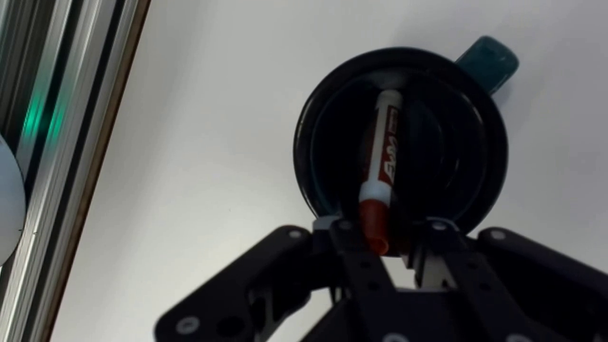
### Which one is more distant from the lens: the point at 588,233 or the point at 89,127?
My answer is the point at 89,127.

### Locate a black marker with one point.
The camera can't see the black marker from here.

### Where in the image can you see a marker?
383,147

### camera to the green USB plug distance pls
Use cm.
I can't tell, because I don't see any green USB plug.

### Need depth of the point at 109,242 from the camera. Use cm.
Roughly 31.9 cm from the viewpoint.

